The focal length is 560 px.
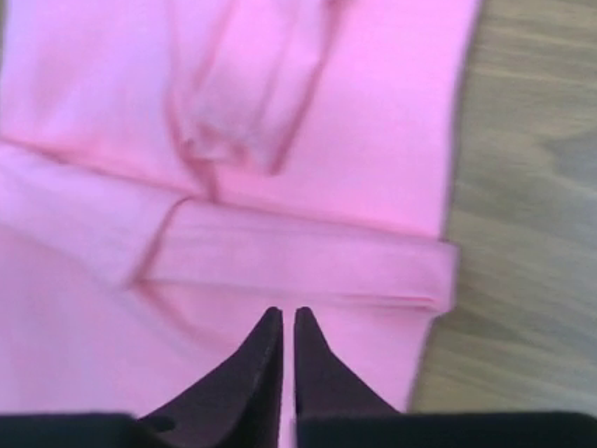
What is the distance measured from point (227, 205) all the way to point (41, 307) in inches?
4.40

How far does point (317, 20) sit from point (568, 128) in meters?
0.097

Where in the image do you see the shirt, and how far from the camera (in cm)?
[404, 77], 20.3 cm

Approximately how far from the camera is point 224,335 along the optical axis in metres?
0.228

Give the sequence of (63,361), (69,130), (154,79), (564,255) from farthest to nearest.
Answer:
(63,361) → (69,130) → (154,79) → (564,255)

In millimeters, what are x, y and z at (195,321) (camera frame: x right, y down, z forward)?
(-43, 41, 231)

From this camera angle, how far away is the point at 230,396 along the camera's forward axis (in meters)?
0.087

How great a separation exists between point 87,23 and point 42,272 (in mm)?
115

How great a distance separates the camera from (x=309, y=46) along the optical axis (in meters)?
0.207

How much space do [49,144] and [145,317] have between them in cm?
8.7

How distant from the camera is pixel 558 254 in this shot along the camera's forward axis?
0.652ft

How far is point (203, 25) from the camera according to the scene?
217mm

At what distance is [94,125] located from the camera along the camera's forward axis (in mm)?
237

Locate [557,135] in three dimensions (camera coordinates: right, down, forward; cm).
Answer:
(9.2, -3.2, 19.7)

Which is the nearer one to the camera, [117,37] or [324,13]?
[324,13]

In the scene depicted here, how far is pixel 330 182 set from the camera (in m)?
0.215

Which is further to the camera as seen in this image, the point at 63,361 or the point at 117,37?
the point at 63,361

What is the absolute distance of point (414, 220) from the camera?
8.09 inches
